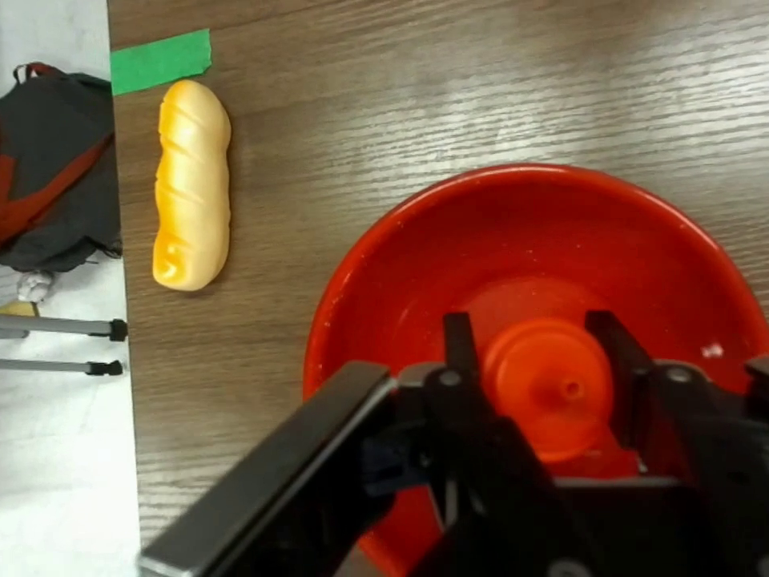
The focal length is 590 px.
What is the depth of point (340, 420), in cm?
10.8
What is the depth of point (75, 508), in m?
1.094
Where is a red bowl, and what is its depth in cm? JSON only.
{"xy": [529, 241], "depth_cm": 24.5}
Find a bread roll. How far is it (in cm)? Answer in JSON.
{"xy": [191, 247], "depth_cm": 27.3}
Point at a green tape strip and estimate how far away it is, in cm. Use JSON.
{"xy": [147, 65], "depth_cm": 30.5}
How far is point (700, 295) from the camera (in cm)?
20.4
